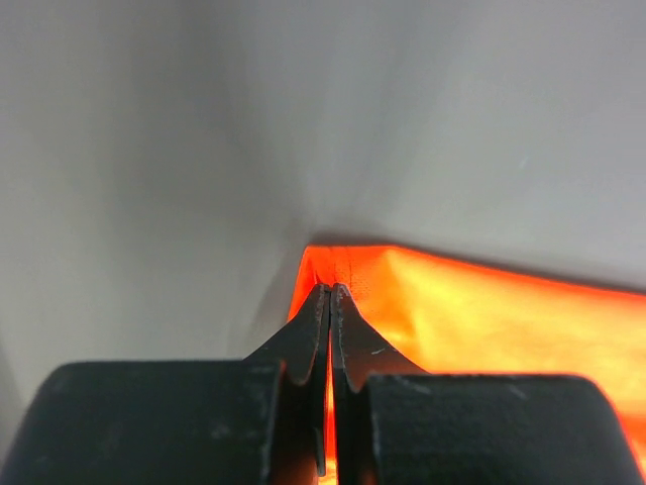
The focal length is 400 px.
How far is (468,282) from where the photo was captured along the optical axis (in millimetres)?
175

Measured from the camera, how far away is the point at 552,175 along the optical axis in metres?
0.16

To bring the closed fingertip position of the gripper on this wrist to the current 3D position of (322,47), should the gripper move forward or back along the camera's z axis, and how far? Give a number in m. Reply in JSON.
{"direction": "back", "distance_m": 0.025}

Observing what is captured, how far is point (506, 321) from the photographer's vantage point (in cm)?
18.9

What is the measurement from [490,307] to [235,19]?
0.16 metres

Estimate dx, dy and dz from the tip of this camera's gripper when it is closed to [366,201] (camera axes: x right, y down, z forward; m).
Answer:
(0.014, -0.036, 0.007)

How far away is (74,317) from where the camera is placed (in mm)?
171

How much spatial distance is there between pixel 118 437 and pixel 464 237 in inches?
6.30

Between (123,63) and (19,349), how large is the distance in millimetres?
142

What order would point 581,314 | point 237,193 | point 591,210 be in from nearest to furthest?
point 237,193 < point 591,210 < point 581,314

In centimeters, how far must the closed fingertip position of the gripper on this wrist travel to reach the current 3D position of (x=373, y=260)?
2.7

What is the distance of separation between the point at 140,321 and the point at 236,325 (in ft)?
0.14

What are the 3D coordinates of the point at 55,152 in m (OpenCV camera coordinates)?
(-0.093, -0.031, 0.133)

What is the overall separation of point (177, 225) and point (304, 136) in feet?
0.20

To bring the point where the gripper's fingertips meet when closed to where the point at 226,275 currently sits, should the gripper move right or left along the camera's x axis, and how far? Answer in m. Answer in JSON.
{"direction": "left", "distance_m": 0.044}

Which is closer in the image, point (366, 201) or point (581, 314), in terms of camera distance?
point (366, 201)

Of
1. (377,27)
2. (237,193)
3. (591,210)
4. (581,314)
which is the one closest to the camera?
(377,27)

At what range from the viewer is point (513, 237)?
0.17m

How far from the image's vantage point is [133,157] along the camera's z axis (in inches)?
5.36

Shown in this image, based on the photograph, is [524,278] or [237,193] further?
[524,278]

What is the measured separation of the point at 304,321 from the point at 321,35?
0.09 m

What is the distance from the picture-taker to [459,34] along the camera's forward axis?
4.97 inches

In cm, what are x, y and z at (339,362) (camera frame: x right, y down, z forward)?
(0.2, 2.3, 7.7)

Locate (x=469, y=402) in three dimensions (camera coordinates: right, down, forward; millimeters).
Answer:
(12, 13, 32)

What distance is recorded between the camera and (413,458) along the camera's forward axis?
0.03 metres

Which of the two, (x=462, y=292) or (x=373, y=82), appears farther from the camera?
(x=462, y=292)

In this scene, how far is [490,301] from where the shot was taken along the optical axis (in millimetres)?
181
